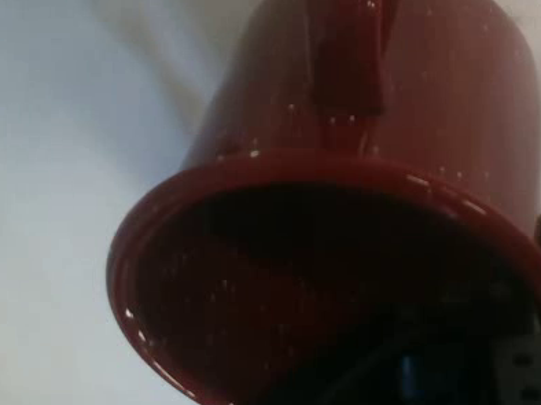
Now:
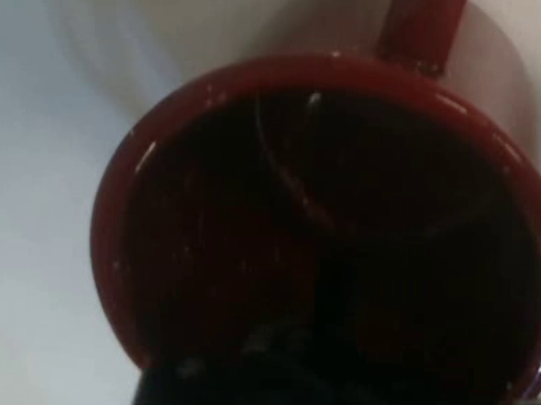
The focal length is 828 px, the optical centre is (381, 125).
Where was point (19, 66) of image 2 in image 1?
[48, 3]
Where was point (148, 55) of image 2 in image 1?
out of view
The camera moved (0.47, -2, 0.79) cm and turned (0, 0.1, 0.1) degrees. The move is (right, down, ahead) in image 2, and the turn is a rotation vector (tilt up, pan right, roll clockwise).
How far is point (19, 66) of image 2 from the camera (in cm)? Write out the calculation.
In image 1: (48, 3)
Lens distortion: small
With the camera's turn undone = (48, 3) rotated by (0, -0.1, -0.1) degrees = (46, 3)
Disparity in y = 3 - 66 = -63 px
Pixels from centre = 3 - 125 = -122 px
Depth = (focal length * move down - pixels from centre * move ahead) / disparity = (828 * (-2) - (-122) * 0.79) / (-63) = (-1656 - (-96.38)) / (-63) = -1559.62 / (-63) = 24.8 cm
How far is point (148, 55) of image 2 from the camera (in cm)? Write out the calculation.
In image 1: out of view, so can't triangulate
Depth ~ 24.5 cm
